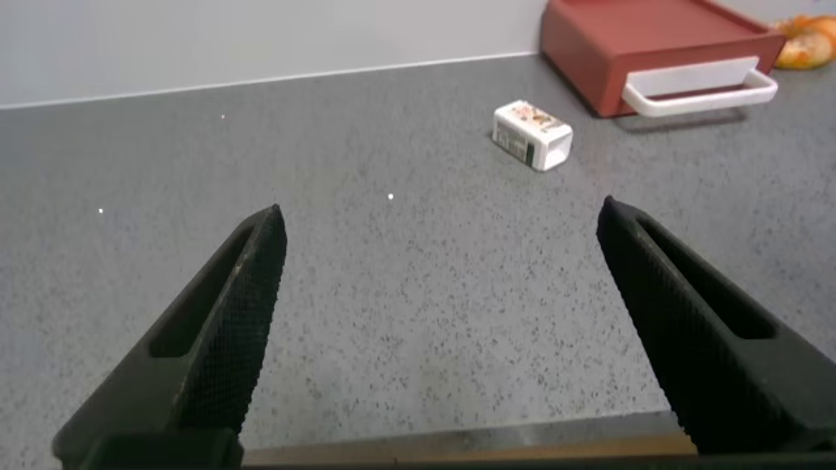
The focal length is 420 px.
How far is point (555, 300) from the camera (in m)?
0.327
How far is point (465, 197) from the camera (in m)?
0.424
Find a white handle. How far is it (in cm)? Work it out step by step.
Position in the image: (726, 72)
Edge pixels: (622, 97), (771, 78)
Size in pixels = √((771 - 622)² + (97 - 78)²) = 150 px
True size ≈ 15.8 cm
Depth = focal length × true size / size in pixels = 420 × 15.8 / 150 = 44.2 cm
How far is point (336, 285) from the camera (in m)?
0.355
